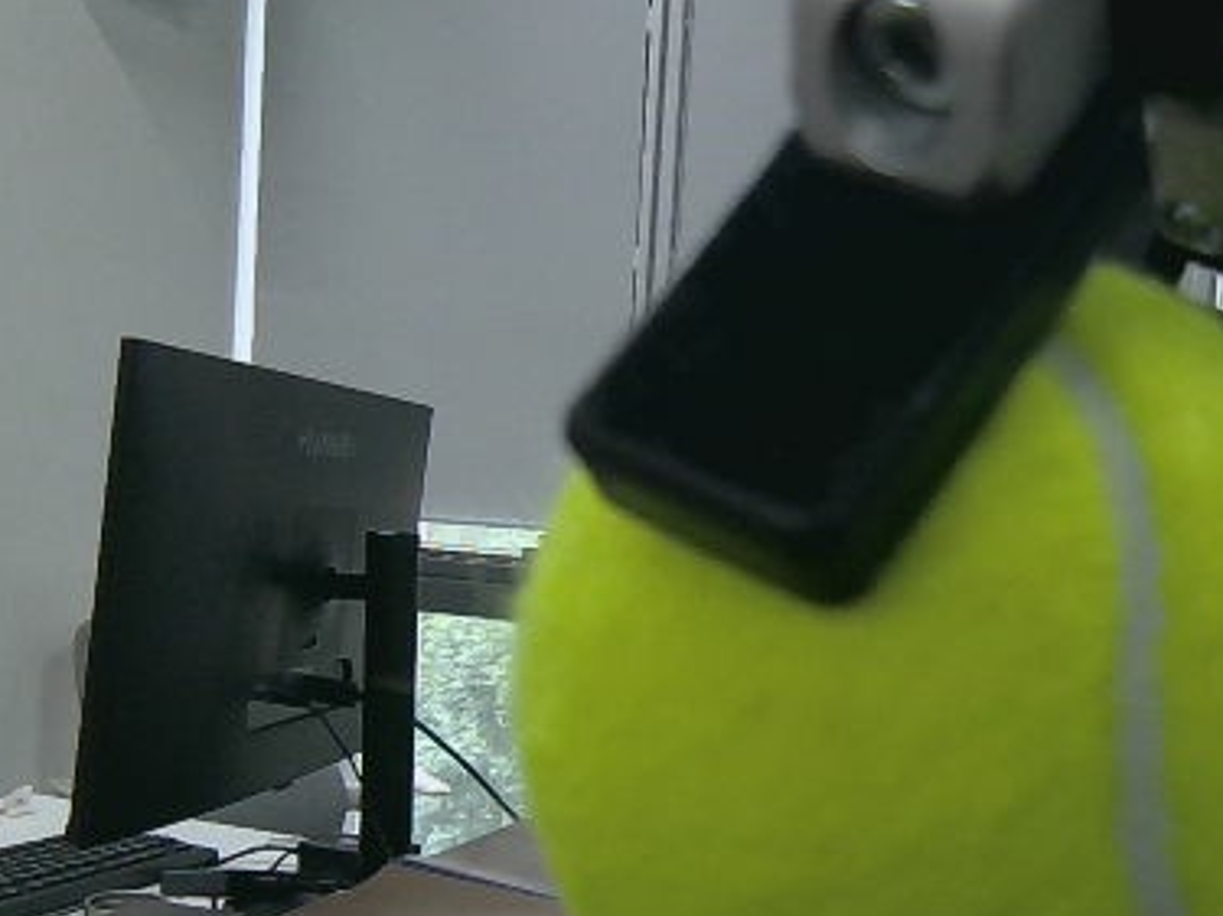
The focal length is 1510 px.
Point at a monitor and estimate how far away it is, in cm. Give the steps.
Position in the image: (249, 630)
Endpoints: (242, 796), (287, 372)
Span in pixels = √((287 − 242)² + (796 − 372)²) = 426 px
Real span ≈ 31.4 cm
Distance from the camera = focal length × real span ÷ span in pixels = 1510 × 31.4 ÷ 426 = 111.3 cm
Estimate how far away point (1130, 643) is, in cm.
9.9
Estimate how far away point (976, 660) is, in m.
0.10
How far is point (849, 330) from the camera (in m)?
0.10
